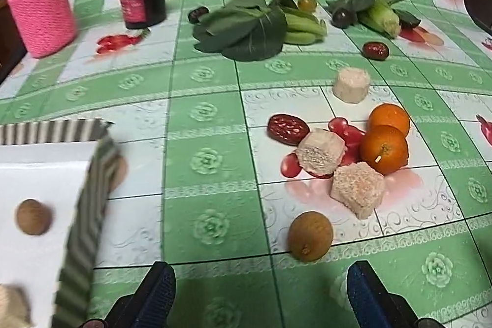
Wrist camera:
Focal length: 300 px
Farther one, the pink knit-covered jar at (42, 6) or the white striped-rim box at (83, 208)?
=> pink knit-covered jar
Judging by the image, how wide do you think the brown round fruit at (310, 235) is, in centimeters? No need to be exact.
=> 2
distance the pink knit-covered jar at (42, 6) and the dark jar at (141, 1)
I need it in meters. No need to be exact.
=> 0.13
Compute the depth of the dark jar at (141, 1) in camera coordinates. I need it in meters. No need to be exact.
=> 0.29
